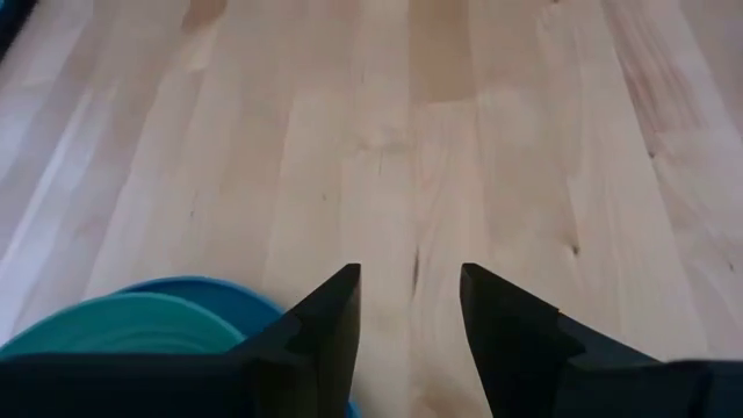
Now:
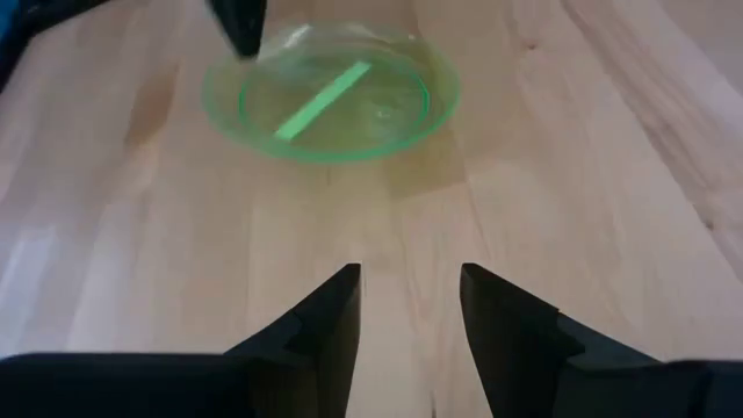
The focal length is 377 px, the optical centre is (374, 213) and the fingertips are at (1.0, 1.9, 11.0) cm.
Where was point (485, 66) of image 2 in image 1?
[513, 10]
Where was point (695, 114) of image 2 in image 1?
[667, 71]
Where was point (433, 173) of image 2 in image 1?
[450, 84]
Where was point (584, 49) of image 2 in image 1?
[597, 9]
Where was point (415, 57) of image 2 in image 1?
out of view
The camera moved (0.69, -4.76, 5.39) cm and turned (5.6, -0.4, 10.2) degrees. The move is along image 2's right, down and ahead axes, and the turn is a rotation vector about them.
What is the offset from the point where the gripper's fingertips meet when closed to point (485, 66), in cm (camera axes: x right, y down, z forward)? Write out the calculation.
Match in image 1: (513, 10)
Lens distortion: small, but the parallax is too slight for a reliable depth
Depth: about 24.8 cm
Right of the camera = (x - centre x) * depth / focal length = (485 - 374) * 24.8 / 377 = 7.3 cm
Down from the camera = (y - centre y) * depth / focal length = (66 - 213) * 24.8 / 377 = -9.7 cm
Offset = (right, down, depth) - fingertips = (7.3, -9.7, 24.8) - (1.0, 1.9, 11.0) = (6.3, -11.6, 13.8) cm
Between the fingers? no
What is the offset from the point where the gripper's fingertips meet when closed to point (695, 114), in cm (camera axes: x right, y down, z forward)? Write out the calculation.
Match in image 1: (667, 71)
Lens distortion: small
Corrected for the turn = (667, 71) rotated by (-5.6, 0.4, -10.2) degrees = (635, 63)
Shift in x = 635 - 695 = -60 px
Pixels from centre = 635 - 374 = 261 px
Depth = (focal length * move right - pixels from centre * move ahead) / shift = (377 * 0.69 - 261 * 5.39) / (-60) = (260.13 - 1406.79) / (-60) = -1146.66 / (-60) = 19.1 cm
Right of the camera: about 16.5 cm
Down from the camera: about -5.1 cm
Offset = (right, down, depth) - fingertips = (16.5, -5.1, 19.1) - (1.0, 1.9, 11.0) = (15.5, -7.0, 8.1) cm
Between the fingers? no
